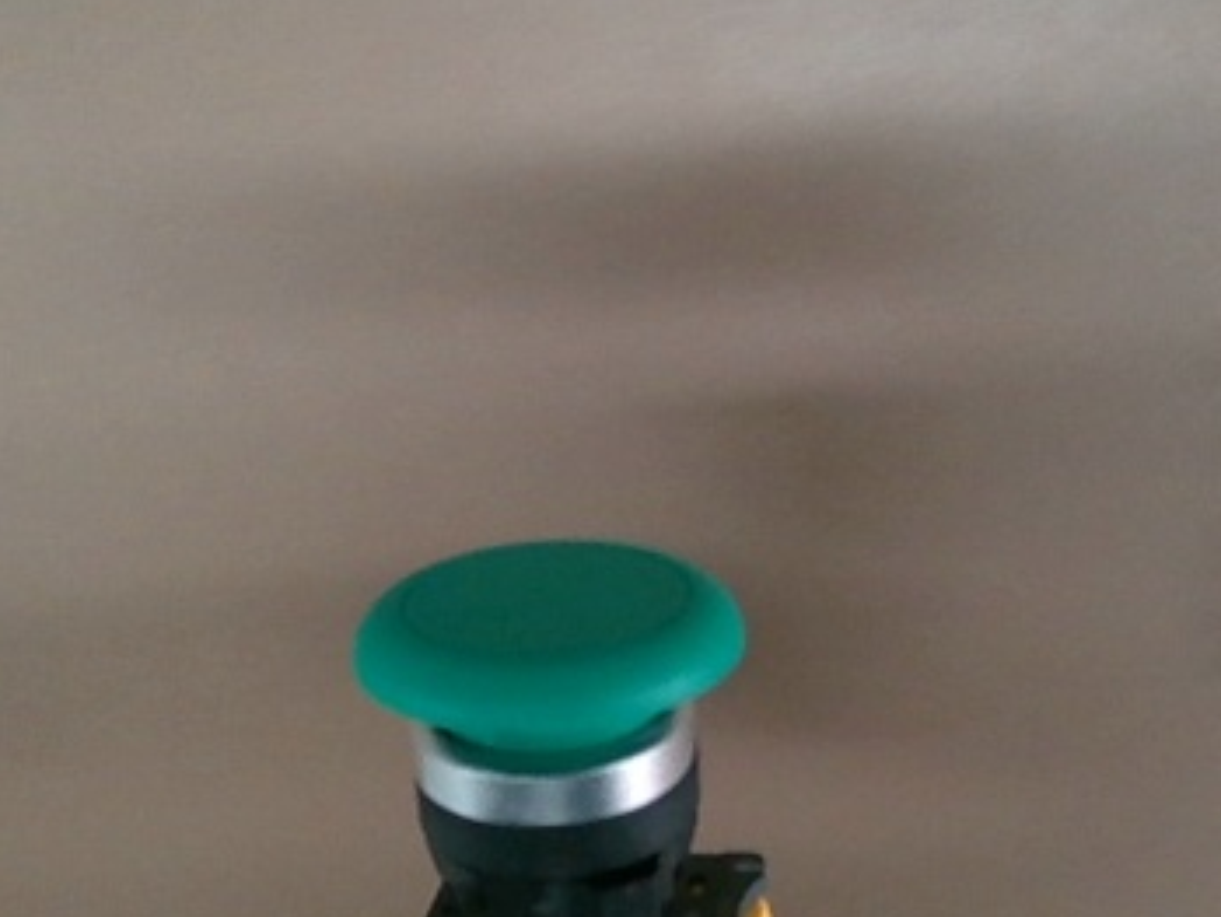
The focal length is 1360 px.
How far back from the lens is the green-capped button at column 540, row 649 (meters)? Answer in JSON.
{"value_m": 0.132}
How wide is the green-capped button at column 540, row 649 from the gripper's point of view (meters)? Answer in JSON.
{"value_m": 0.038}
